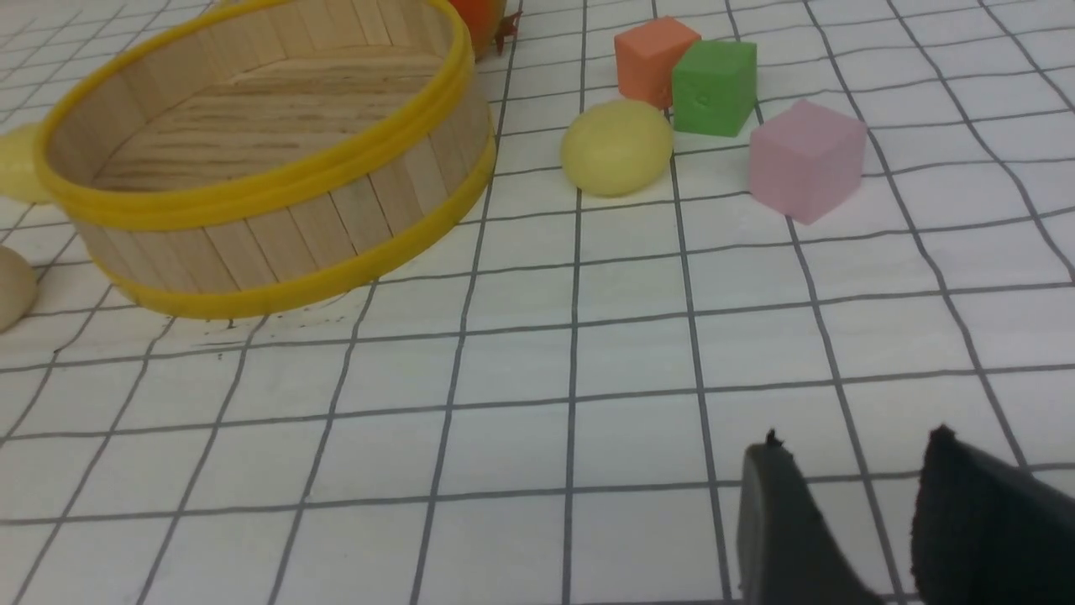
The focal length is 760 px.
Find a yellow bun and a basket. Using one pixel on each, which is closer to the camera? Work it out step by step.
Yellow bun: pixel (617, 147), depth ~ 36.2 cm
Basket: pixel (277, 234), depth ~ 32.7 cm
Comparison: 32.7 < 36.2
Closer: basket
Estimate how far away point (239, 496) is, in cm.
29.2
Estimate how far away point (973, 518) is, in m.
0.090
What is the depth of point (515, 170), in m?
0.413
